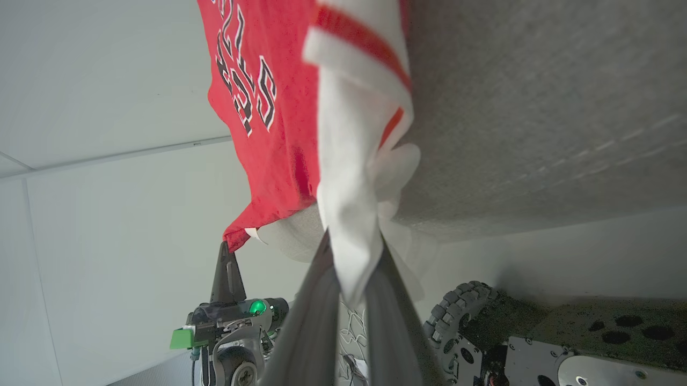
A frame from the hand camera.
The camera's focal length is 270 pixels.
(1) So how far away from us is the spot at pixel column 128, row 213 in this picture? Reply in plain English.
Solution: Roughly 0.967m.
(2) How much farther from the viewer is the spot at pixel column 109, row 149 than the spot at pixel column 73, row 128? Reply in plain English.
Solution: Depth difference is 0.155m.
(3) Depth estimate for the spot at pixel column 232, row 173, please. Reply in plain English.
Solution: 1.177m or so.
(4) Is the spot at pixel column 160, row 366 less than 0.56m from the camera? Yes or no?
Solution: No.
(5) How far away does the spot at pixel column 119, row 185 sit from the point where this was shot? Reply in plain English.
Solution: 0.976m.
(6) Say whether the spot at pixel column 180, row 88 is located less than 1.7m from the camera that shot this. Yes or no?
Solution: Yes.
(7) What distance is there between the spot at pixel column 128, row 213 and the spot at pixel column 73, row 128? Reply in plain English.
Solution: 0.331m
